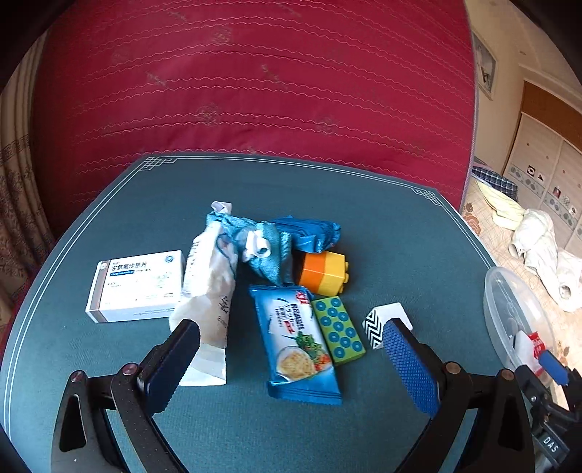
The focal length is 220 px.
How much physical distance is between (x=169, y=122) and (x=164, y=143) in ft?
0.198

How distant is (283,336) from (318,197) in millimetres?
258

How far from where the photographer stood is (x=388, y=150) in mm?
570

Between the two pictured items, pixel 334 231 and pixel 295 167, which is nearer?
pixel 334 231

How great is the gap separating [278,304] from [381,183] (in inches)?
16.03

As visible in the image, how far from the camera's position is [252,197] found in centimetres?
33.2

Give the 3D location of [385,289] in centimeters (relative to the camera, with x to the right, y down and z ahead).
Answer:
(10.4, 3.7, 23.7)

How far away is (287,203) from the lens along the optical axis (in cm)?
33.0

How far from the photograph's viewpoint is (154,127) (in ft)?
1.435

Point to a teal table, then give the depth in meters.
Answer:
(400, 233), 0.327 meters

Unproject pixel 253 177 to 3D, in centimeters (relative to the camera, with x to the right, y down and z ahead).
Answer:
(-6.9, -14.2, 37.9)

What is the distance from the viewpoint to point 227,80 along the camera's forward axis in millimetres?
416

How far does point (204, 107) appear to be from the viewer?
1.466ft

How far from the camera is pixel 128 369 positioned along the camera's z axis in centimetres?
6.1

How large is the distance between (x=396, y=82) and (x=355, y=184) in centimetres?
42.8

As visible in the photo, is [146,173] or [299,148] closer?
[146,173]

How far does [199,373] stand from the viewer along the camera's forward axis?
0.437ft

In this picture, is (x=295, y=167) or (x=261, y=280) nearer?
(x=261, y=280)
